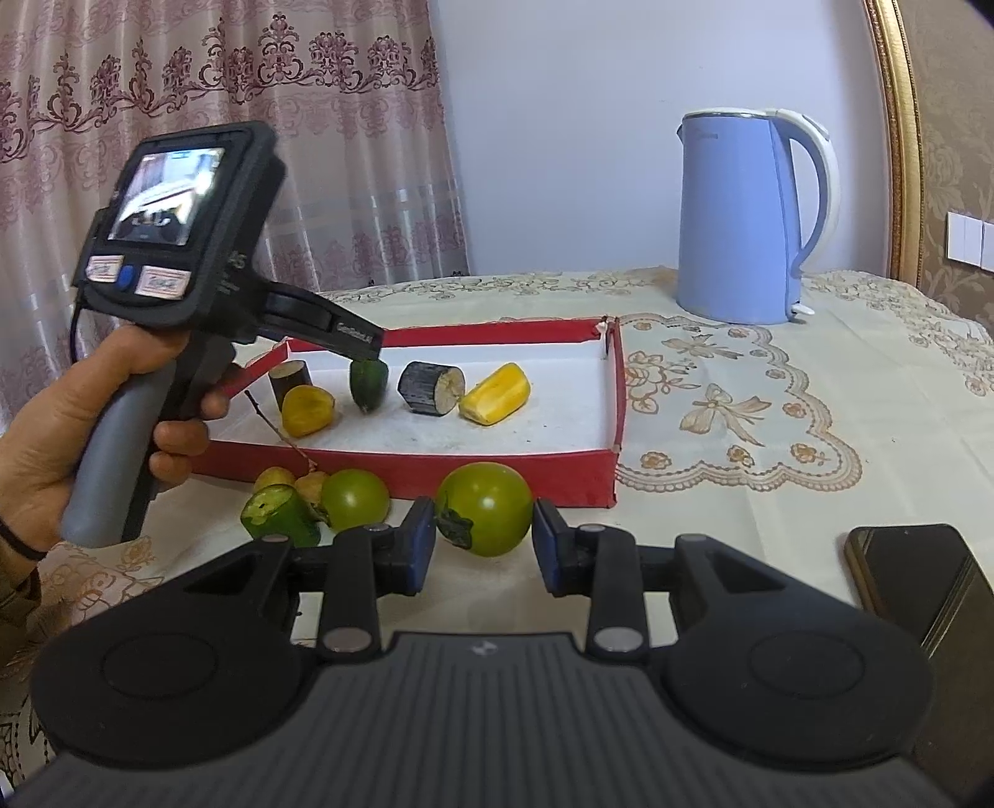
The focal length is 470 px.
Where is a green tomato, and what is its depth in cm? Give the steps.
Pixel: (485, 517)
Endpoints: (484, 462), (484, 557)
Apparent span = 557 - 462 = 95 px
True span ≈ 2.9 cm
Distance = focal length * true span / apparent span = 470 * 2.9 / 95 = 14.3 cm
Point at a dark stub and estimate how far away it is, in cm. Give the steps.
Pixel: (431, 388)
Endpoints: (427, 415), (435, 364)
Apparent span = sqrt((435 - 427)^2 + (415 - 364)^2) = 52 px
True span ≈ 3.7 cm
Distance = focal length * true span / apparent span = 470 * 3.7 / 52 = 33.4 cm
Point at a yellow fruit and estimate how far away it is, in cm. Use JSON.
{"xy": [308, 409], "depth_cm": 32.6}
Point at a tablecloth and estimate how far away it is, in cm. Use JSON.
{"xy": [745, 435], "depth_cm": 26.2}
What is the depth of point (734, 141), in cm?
37.0
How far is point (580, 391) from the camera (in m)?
0.340
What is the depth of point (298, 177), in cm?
103.6
